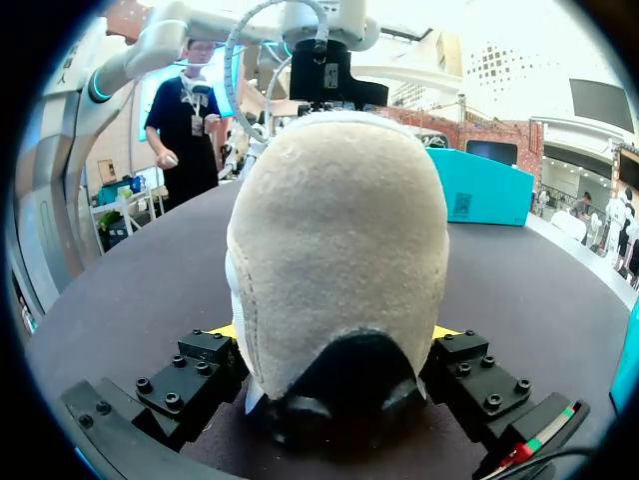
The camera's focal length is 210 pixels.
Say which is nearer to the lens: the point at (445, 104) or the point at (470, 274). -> The point at (470, 274).
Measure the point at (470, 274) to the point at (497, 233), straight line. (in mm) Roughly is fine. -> Roughly 222 millimetres.
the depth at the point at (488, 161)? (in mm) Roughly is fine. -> Roughly 314 millimetres.
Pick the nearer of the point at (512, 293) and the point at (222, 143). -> The point at (512, 293).
